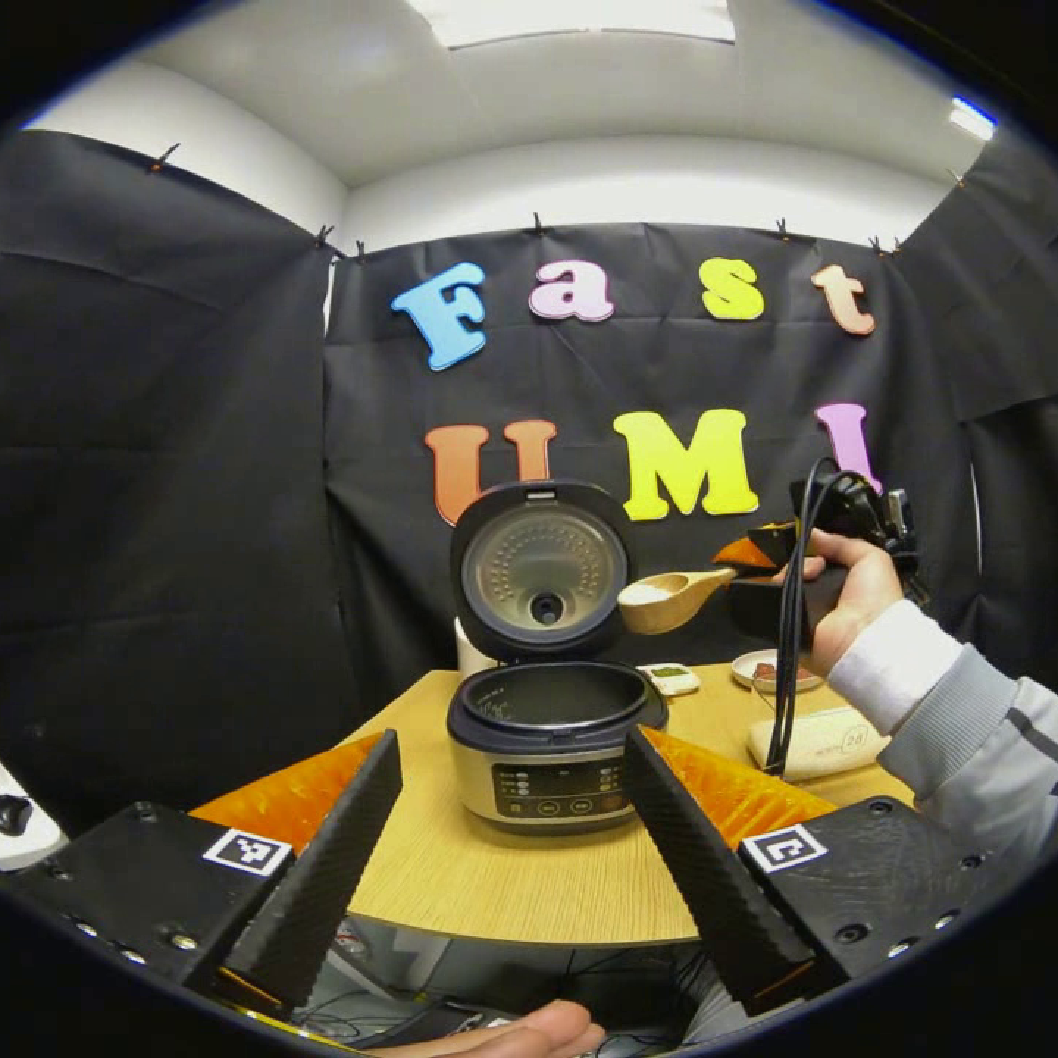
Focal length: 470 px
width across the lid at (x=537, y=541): 0.22 metres
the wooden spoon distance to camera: 0.43 metres
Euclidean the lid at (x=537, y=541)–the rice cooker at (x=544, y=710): 0.24 metres
